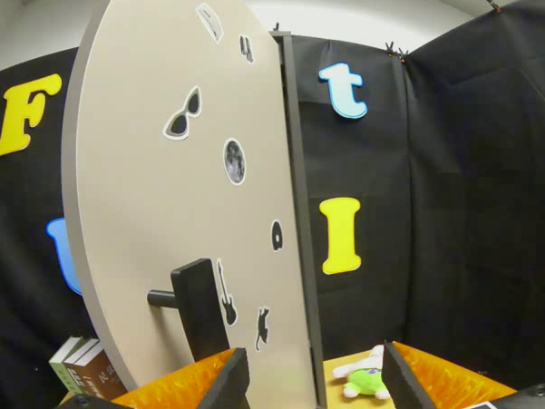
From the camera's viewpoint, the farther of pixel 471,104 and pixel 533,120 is pixel 471,104.
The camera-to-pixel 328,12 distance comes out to 1.083 meters.
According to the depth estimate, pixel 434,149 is 1.030 meters from the camera.
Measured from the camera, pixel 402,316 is 1.217 meters away.
